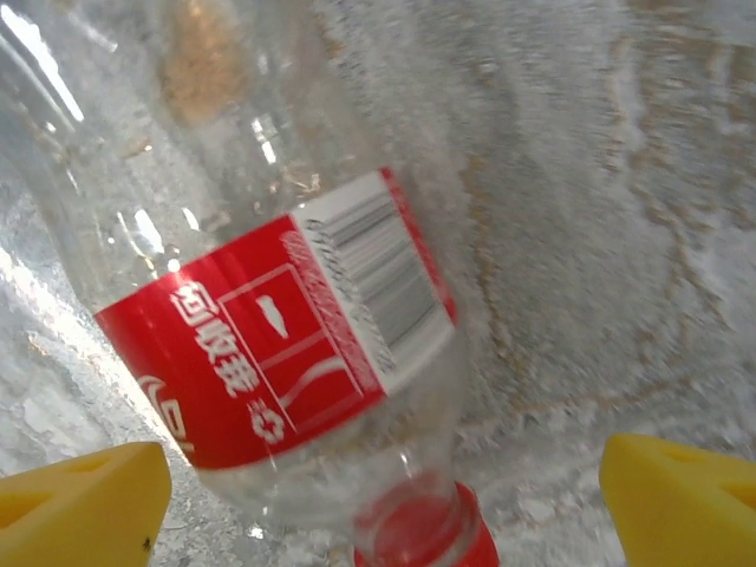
Tool tip up/down in camera frame to the red label at column 271, row 343	up
gripper line to the red cap at column 419, row 533, vertical (wrist cam)	1.8 centimeters down
the red label at column 271, row 343 depth estimate	6.4 centimeters
the red label at column 271, row 343 left or right of hand	left
